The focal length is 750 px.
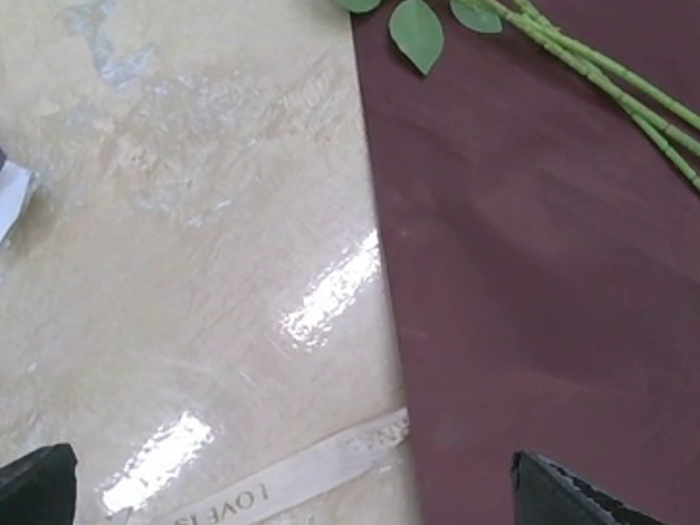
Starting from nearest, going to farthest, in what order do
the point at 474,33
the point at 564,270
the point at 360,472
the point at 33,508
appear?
the point at 33,508
the point at 360,472
the point at 564,270
the point at 474,33

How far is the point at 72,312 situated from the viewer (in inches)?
15.40

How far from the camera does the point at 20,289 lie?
0.392m

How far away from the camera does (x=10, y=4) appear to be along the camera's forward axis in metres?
0.428

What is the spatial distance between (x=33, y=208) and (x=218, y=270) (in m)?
0.105

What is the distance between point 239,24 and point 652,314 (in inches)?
10.92

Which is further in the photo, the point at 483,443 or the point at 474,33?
the point at 474,33

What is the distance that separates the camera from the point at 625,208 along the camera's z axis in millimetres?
418

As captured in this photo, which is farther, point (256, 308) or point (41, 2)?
point (41, 2)

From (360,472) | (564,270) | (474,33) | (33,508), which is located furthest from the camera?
(474,33)

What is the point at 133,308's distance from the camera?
1.290 feet

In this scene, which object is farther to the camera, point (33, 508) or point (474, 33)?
point (474, 33)

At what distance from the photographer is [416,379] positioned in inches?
15.12

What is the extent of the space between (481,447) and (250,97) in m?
0.226

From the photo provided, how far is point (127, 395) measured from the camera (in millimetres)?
383

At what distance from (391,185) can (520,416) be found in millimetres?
141

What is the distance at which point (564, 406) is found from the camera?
38.9 cm

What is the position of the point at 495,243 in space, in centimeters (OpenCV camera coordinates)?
(7.8, -1.0, 40.8)

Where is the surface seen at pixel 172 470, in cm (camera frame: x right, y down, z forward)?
(-9.2, 10.7, 37.5)

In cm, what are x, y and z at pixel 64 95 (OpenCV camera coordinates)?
(-15.7, -9.1, 41.8)

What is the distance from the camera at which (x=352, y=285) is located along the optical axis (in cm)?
40.1

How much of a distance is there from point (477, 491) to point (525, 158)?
182mm

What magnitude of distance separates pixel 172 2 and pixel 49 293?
17.6 cm
